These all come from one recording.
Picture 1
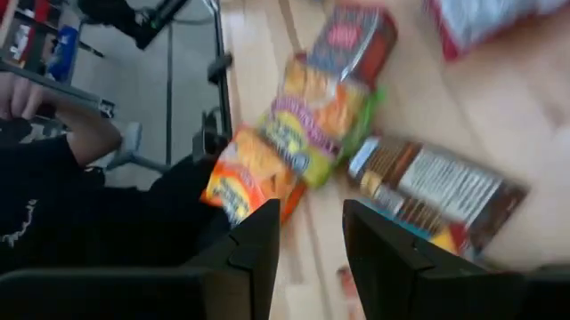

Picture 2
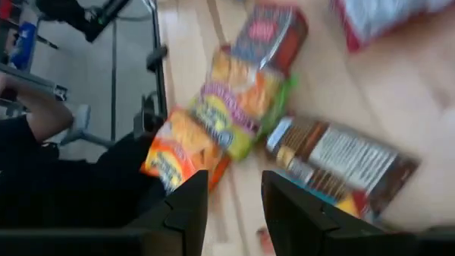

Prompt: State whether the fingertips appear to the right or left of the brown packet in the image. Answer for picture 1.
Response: Left.

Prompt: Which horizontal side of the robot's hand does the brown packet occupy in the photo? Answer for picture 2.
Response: Right.

